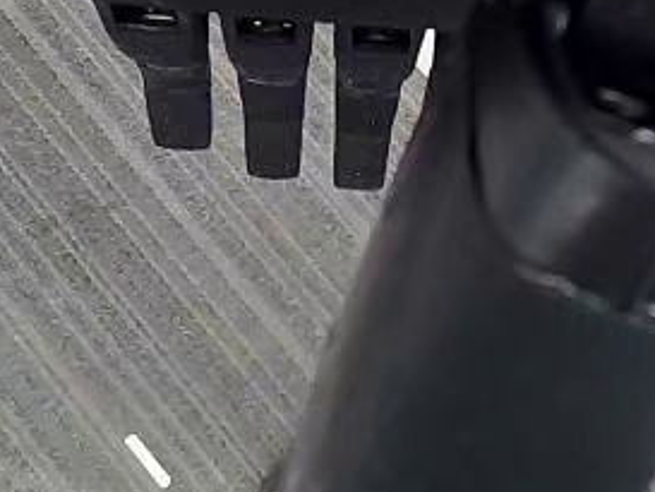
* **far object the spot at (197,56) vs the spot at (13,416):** spot at (13,416)
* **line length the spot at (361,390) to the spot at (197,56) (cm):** 7.7
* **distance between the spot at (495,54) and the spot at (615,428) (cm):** 3.4
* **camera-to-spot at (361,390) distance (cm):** 7.0
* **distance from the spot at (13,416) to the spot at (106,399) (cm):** 7.2
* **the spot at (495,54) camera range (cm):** 5.6
